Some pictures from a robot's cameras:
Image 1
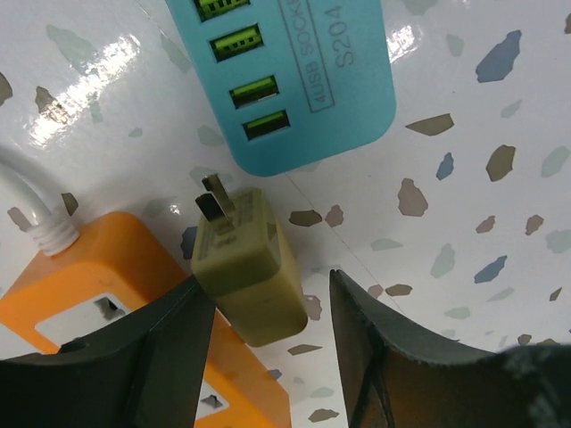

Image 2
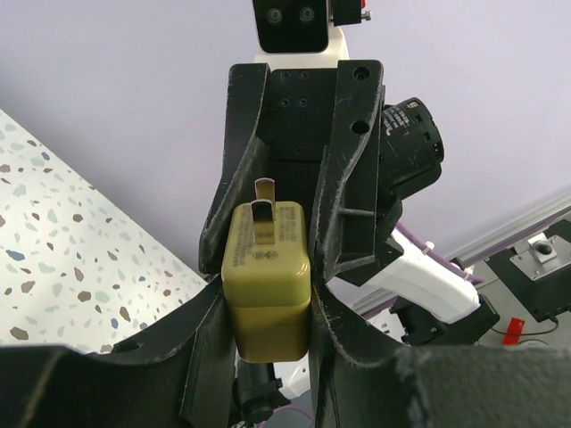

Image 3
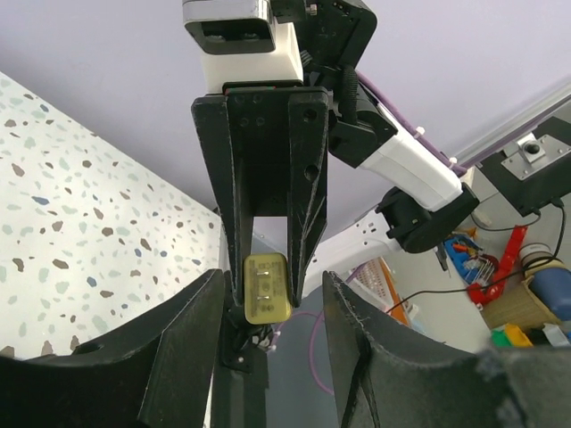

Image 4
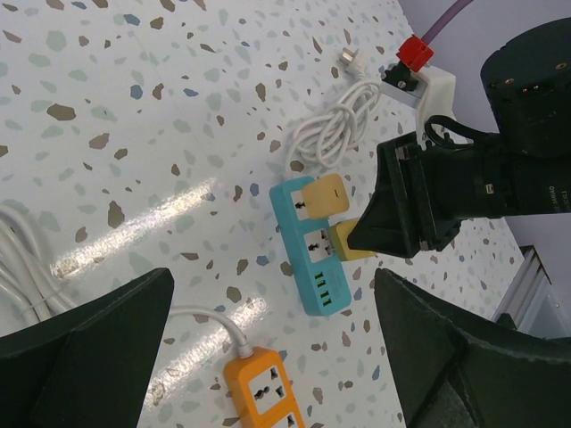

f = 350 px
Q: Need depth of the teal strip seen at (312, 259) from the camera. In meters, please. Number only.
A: 0.389
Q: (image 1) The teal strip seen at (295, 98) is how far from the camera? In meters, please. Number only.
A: 0.093
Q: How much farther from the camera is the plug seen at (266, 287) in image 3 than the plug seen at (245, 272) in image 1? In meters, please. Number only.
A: 0.089
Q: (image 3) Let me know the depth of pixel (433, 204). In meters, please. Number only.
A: 0.460
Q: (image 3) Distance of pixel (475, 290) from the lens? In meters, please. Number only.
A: 2.434
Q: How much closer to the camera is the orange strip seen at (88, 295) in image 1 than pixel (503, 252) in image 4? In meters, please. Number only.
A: 0.556
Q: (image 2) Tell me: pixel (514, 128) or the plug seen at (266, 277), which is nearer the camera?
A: plug seen at (266, 277)
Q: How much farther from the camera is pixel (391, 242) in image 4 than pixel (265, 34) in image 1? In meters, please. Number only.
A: 0.232
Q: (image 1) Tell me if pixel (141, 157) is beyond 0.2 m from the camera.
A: no
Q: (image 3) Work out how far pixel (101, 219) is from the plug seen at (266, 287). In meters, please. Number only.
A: 0.463
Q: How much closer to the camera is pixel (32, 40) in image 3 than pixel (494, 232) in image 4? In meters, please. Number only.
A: 0.104
